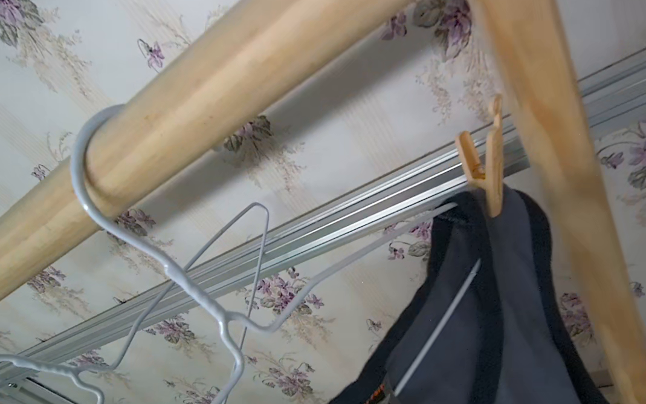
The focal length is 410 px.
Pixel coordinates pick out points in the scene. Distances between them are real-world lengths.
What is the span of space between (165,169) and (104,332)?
548 mm

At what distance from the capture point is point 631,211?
0.36 meters

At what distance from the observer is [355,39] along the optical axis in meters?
0.12

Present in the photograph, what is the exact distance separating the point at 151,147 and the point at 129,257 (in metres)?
0.47

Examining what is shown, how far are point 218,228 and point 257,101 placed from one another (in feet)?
1.24

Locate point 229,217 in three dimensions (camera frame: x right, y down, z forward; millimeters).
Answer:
(-107, 19, 477)

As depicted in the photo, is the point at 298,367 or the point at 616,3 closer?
the point at 616,3

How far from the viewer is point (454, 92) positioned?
33.9cm

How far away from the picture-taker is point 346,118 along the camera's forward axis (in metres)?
0.37

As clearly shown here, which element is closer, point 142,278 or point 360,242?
point 360,242

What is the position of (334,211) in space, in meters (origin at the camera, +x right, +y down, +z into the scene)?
(0.013, 0.010, 0.411)

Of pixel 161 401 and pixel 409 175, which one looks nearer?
pixel 409 175

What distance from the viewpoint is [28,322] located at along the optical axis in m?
0.70

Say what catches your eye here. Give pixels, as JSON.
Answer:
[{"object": "tan wooden clothespin", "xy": [488, 167]}]

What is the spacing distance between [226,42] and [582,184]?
0.12m

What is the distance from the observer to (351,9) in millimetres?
115

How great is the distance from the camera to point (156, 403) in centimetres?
80.3

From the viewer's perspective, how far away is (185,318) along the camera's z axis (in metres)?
0.62
